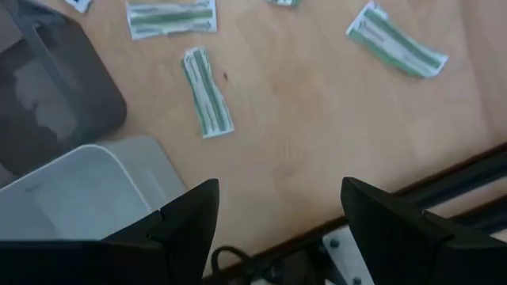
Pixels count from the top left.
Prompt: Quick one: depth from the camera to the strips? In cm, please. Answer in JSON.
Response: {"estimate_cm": 26}

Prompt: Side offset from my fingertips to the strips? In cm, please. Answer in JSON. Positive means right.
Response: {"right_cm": -6}

